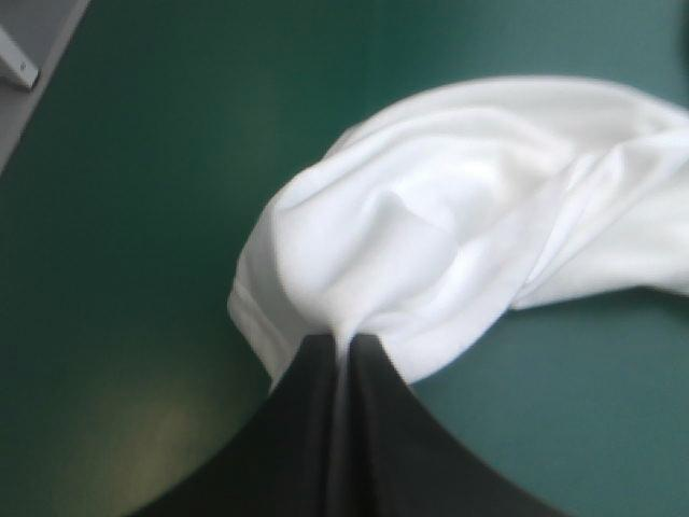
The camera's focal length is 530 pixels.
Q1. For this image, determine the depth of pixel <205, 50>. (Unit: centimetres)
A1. 33.7 centimetres

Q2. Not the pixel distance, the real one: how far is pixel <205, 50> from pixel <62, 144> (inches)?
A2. 4.0 inches

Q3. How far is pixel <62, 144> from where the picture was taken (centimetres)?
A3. 31.7 centimetres

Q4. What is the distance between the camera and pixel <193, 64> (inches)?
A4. 13.1 inches

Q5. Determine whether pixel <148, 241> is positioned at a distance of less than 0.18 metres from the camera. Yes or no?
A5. No

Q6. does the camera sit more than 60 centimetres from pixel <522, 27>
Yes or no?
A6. No

